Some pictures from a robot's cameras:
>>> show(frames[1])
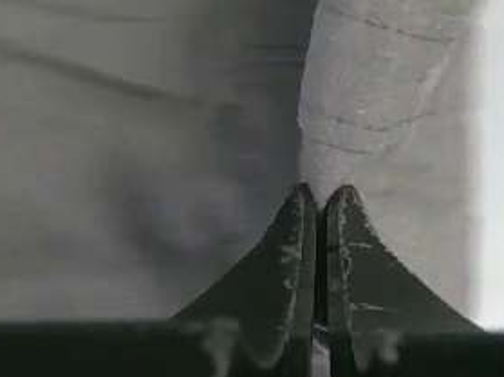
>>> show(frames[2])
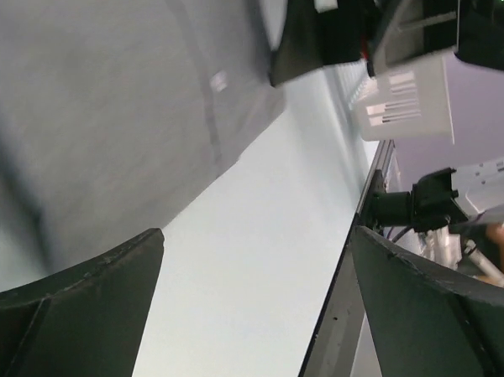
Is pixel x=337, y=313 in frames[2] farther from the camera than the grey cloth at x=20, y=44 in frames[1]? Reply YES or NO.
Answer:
YES.
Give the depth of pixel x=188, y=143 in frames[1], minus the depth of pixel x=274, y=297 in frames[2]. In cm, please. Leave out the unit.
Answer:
-4.3
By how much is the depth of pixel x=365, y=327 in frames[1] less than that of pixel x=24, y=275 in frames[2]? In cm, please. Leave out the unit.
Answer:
5.1
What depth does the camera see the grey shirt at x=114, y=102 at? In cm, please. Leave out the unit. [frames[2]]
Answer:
16.6
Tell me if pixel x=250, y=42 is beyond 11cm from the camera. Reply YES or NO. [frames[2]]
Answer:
YES.
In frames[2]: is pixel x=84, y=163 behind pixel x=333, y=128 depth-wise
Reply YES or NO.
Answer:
NO.
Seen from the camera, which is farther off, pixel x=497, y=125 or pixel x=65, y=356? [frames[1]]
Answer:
pixel x=497, y=125
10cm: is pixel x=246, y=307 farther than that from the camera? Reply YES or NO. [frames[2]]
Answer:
YES.
